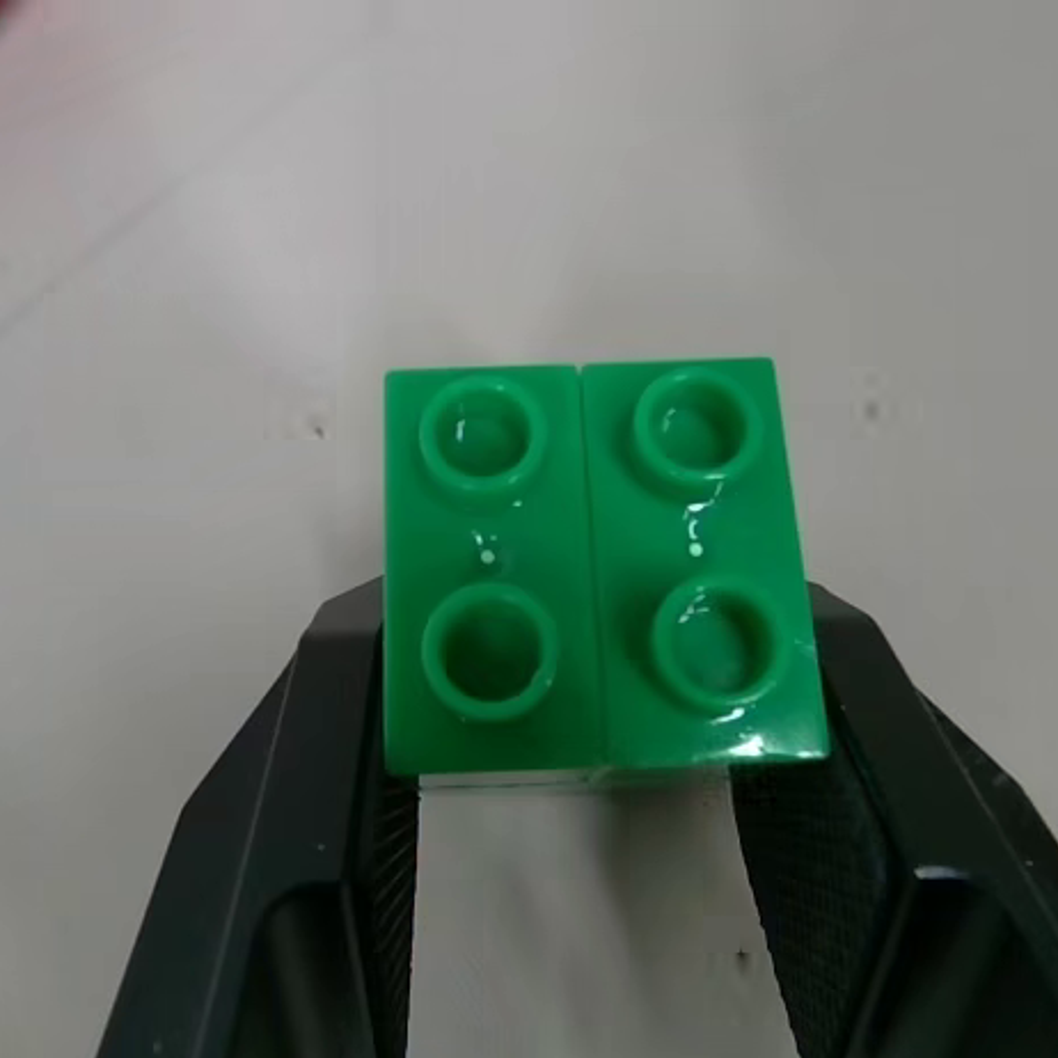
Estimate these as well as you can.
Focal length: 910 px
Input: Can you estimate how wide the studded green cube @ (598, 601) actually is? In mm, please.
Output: About 33 mm
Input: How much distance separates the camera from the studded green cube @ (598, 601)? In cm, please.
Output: About 7.1 cm
